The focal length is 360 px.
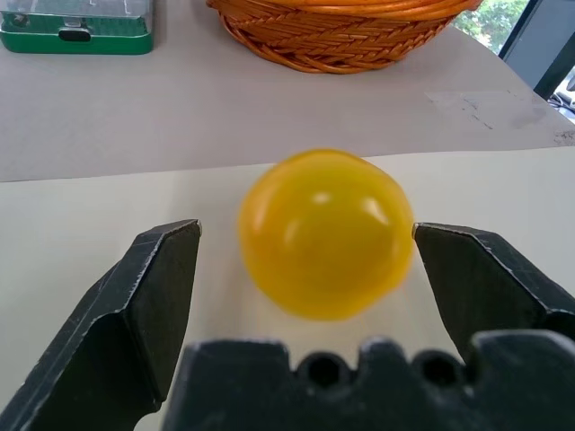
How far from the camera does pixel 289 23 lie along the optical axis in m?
0.210

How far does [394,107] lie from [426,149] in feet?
0.141

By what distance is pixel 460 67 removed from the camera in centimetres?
28.7

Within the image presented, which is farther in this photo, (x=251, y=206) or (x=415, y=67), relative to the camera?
(x=415, y=67)

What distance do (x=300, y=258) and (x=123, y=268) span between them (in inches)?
1.82

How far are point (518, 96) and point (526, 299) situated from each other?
0.882 feet

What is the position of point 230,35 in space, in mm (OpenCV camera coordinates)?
(-38, -129, 254)

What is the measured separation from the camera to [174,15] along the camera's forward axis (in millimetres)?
269

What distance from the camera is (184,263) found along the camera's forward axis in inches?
3.50

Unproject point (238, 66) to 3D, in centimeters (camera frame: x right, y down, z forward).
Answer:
(-2.9, -9.7, 23.3)

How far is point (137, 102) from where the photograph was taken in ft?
0.642

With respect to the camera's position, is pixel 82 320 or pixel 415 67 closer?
pixel 82 320

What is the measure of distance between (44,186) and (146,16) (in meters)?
0.154

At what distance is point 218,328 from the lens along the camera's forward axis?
109 millimetres

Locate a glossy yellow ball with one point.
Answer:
[326, 231]

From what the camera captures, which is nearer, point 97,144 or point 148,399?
point 148,399

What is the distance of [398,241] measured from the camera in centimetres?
8.5

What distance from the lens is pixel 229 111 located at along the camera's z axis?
201mm
